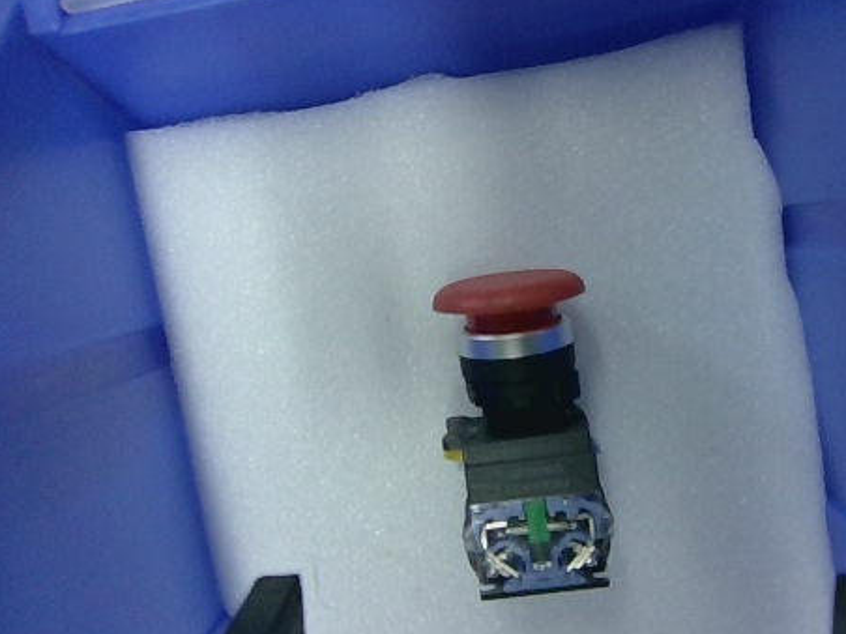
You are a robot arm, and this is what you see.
**Approach-axis distance from fingertips to the red button, please. Answer in centimeters. Roughly is fine.**
roughly 5cm

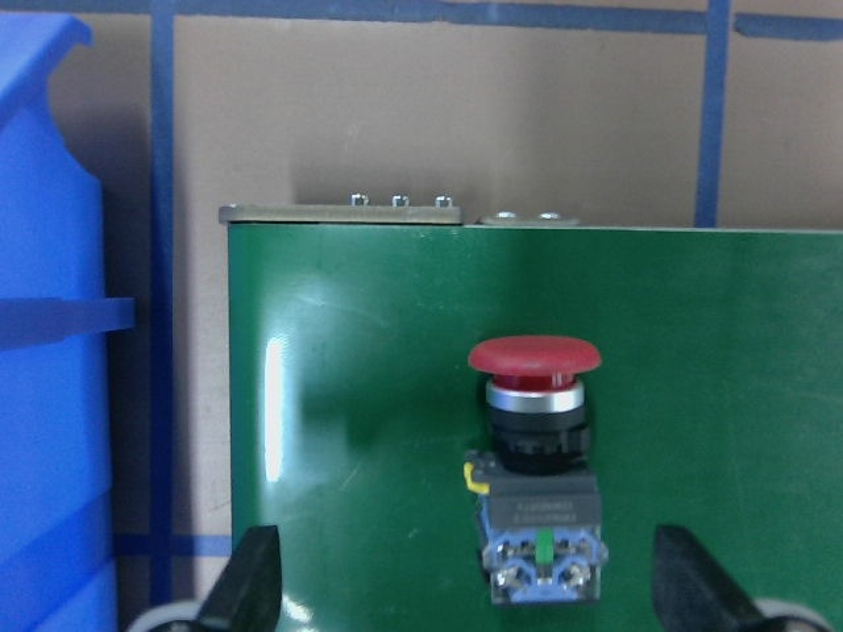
**Approach-axis distance from fingertips to the red button, please. Answer in centimeters. Roughly is fine.**
roughly 4cm

